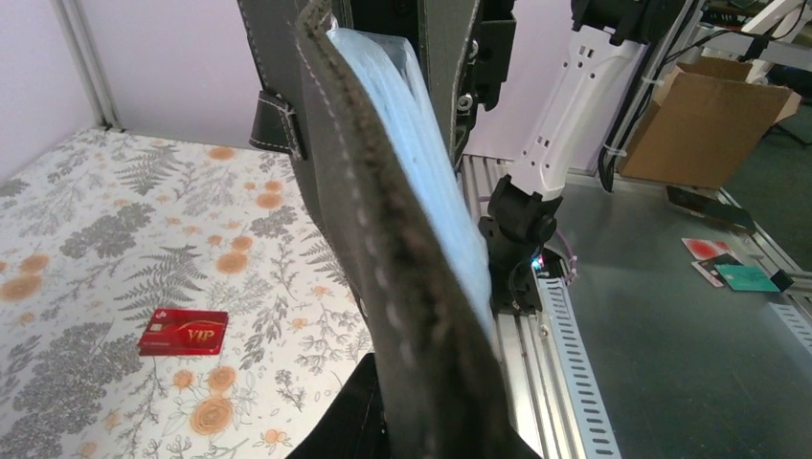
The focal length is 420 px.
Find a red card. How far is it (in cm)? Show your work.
Location: (184, 332)
Endpoints: (144, 332), (224, 332)
Size in the image = 224 − 144 = 80 px
True size ≈ 8.9 cm
Distance from the camera = focal length × true size / size in the image = 420 × 8.9 / 80 = 46.7 cm
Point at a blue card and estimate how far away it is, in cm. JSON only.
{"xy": [745, 277], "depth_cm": 68.2}
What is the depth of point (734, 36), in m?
0.744
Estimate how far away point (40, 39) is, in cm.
66.5
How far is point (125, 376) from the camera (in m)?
0.434
